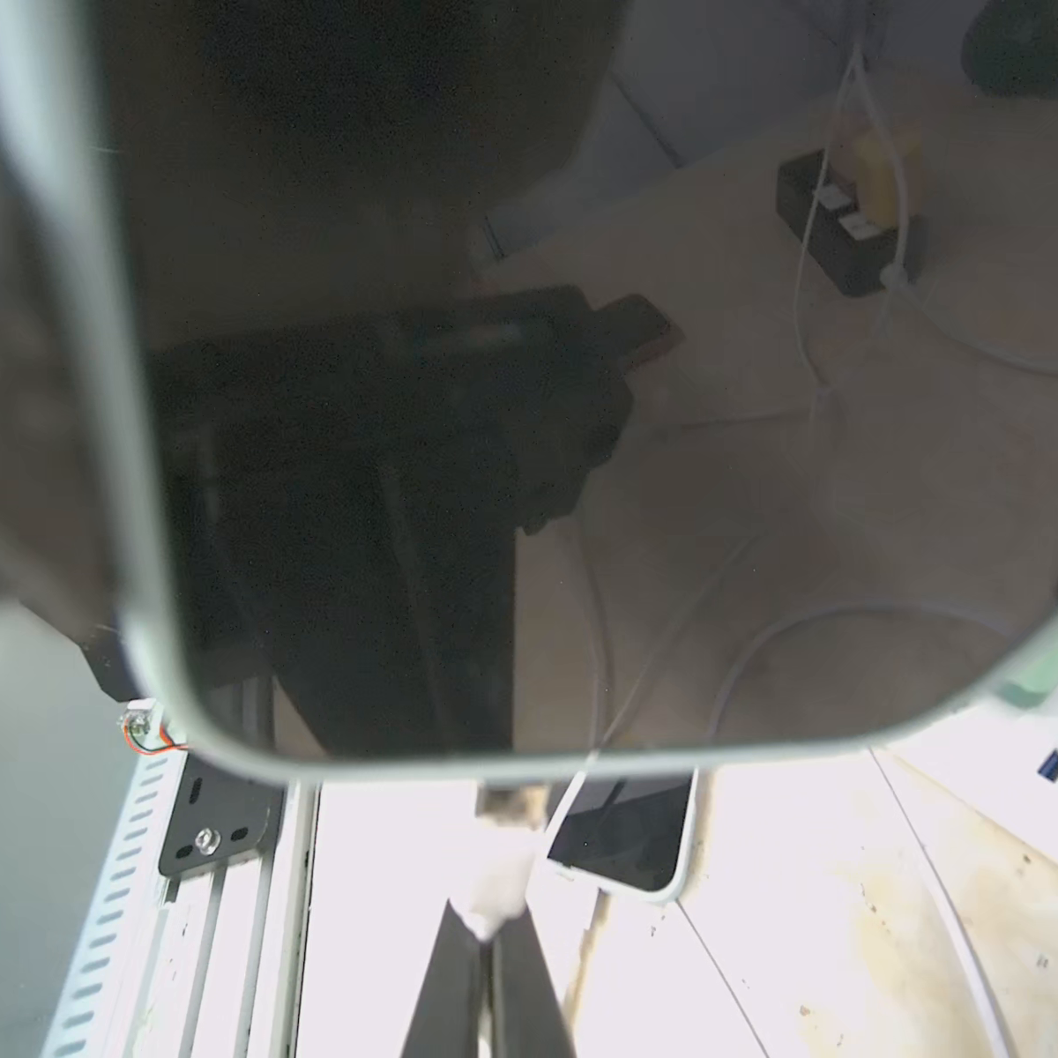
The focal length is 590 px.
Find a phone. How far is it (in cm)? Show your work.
Location: (624, 839)
Endpoints: (564, 818), (690, 839)
Apparent size = √((690 − 564)² + (839 − 818)²) = 128 px
True size ≈ 5.2 cm
Depth = focal length × true size / apparent size = 590 × 5.2 / 128 = 24.0 cm
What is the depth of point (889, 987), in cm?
19.8
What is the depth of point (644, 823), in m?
0.247
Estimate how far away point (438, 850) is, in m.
0.284
